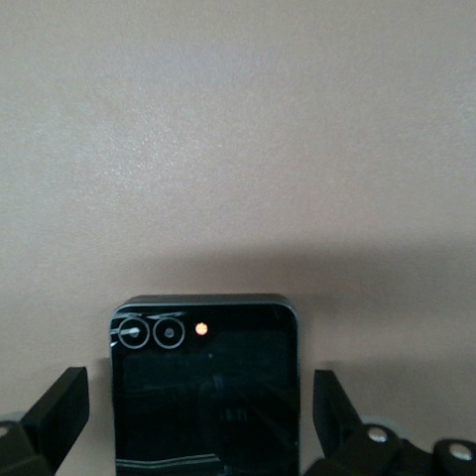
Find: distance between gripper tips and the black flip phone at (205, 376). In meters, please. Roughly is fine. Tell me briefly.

Measured from the fingertips, the black flip phone at (205, 376) is 0.03 m away.

